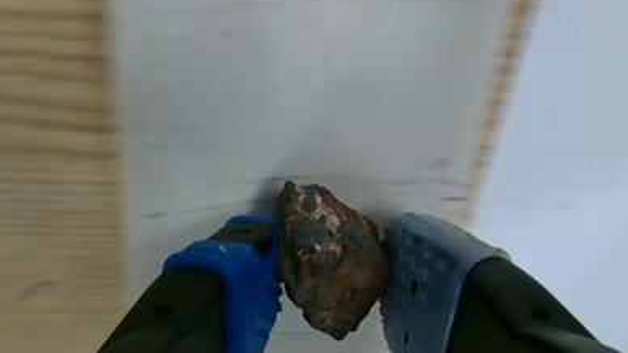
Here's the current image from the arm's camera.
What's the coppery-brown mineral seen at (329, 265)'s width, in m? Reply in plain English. About 0.021 metres.
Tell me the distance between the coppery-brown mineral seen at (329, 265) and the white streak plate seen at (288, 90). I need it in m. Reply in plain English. Close to 0.039 metres.
